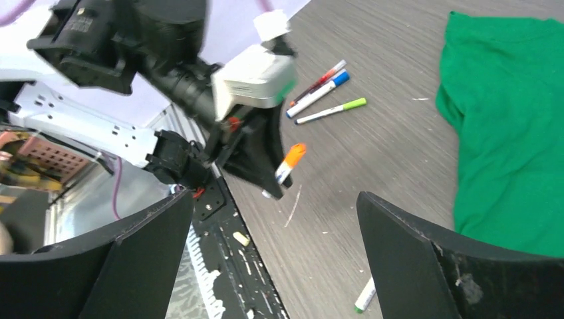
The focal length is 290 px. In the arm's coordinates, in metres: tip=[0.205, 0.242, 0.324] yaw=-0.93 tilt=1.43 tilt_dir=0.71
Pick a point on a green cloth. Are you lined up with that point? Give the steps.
Green cloth: pixel (500, 96)
Going straight down, the gripper lands at: (375, 281)
Error right in the picture ~ 0.215 m
Error up in the picture ~ 0.218 m
Picture right, in the arm's axes = (cos(yaw), sin(yaw)) = (cos(-0.93), sin(-0.93)) = (0.598, -0.802)
Picture up, in the arm's axes = (-sin(yaw), cos(yaw)) = (0.802, 0.598)
Move = error right * picture right + error up * picture up = 0.215 * (0.598, -0.802) + 0.218 * (0.802, 0.598) = (0.303, -0.042) m
New position = tip + move = (0.205, 0.242) + (0.303, -0.042) = (0.508, 0.200) m
Length of the move = sqrt(0.303**2 + (-0.042)**2) = 0.306 m
Lined up (within 0.02 m)? 0.306 >= 0.02, so no
